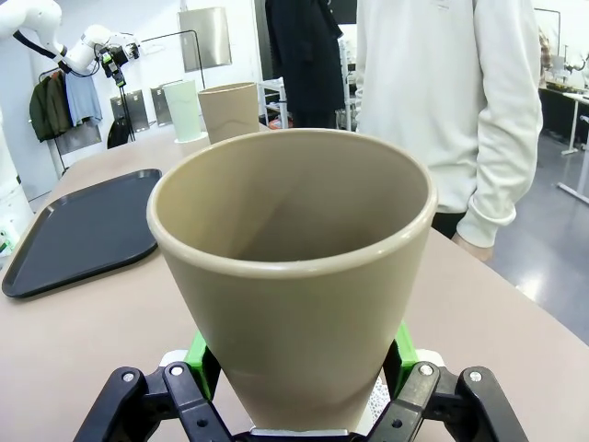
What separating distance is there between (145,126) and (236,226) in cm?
428.3

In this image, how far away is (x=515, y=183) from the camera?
0.455 m

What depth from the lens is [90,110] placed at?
3282 millimetres

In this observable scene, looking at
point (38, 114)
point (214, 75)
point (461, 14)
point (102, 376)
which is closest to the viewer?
point (102, 376)

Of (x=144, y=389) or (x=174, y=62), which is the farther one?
(x=174, y=62)

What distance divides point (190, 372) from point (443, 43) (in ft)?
1.882

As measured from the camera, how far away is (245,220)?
12.6 centimetres

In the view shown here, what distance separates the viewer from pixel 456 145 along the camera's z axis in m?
0.512

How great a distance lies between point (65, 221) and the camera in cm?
49.3

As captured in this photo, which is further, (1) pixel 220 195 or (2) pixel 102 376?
(2) pixel 102 376

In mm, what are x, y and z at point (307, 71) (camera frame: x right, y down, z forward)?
(77, -1081, 2072)

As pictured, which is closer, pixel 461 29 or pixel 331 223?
pixel 331 223

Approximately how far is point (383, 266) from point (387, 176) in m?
0.048

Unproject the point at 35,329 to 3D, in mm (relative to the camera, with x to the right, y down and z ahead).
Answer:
(-281, 104, 270)

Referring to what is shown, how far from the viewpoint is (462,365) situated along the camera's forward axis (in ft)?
0.687

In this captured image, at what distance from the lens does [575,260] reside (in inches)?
60.89

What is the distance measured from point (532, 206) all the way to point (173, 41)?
4146 millimetres

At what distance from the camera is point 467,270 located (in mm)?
296

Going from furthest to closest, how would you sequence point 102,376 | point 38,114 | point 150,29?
point 150,29 → point 38,114 → point 102,376

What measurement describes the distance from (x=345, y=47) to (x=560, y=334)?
305.8cm

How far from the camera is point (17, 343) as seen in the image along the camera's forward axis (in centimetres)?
25.0

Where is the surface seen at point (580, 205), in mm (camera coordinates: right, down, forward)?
(2376, -221, 2065)

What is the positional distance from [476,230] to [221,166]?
52.5cm
